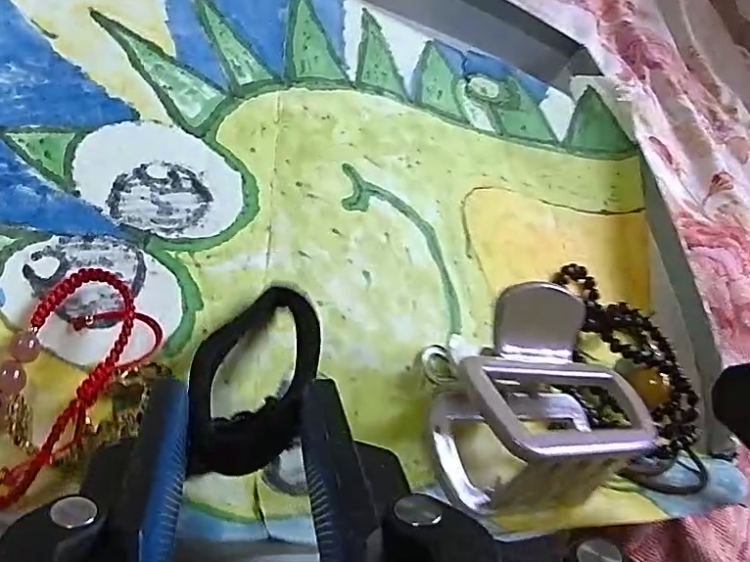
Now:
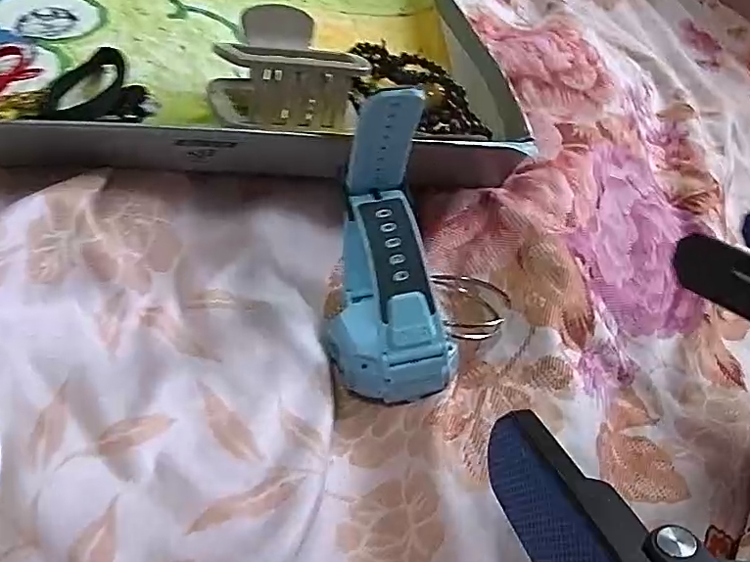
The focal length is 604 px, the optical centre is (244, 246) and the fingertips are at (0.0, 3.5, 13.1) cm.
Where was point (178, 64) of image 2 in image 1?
[362, 311]
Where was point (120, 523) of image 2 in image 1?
out of view
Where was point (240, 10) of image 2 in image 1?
[434, 197]
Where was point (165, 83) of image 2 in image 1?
[345, 353]
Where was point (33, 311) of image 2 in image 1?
out of view
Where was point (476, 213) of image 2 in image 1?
[657, 541]
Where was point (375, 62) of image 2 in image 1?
[591, 314]
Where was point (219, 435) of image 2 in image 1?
out of view
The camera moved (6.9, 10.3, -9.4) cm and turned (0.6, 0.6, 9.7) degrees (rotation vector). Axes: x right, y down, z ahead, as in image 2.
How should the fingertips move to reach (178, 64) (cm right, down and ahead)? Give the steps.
Same point in image 1: (362, 311)
Lens distortion: small
With the camera's turn undone = (362, 311) rotated by (-0.6, -0.6, -9.7) degrees = (365, 297)
Disparity in y = 297 - 64 = 233 px
Pixels from centre = 297 - 246 = 51 px
Depth = (focal length · move down - pixels from centre · move ahead) / disparity = (604 · 10.3 - 51 · (-9.4)) / 233 = (6221.2 - (-479.4)) / 233 = 6700.6 / 233 = 28.8 cm
Right of the camera ≈ -3.2 cm
Down from the camera ≈ -9.0 cm
Offset = (right, down, depth) - fingertips = (-3.2, -9.0, 28.8) - (0.0, 3.5, 13.1) = (-3.2, -12.5, 15.7) cm
Between the fingers? no
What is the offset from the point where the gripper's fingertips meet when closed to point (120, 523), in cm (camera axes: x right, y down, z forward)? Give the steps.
Same point in image 1: out of view, so can't triangulate
Depth by eye ≈ 14.2 cm
Right of the camera ≈ -3.2 cm
Down from the camera ≈ 7.1 cm
Offset = (right, down, depth) - fingertips = (-3.2, 7.1, 14.2) - (0.0, 3.5, 13.1) = (-3.2, 3.6, 1.1) cm
Between the fingers? no
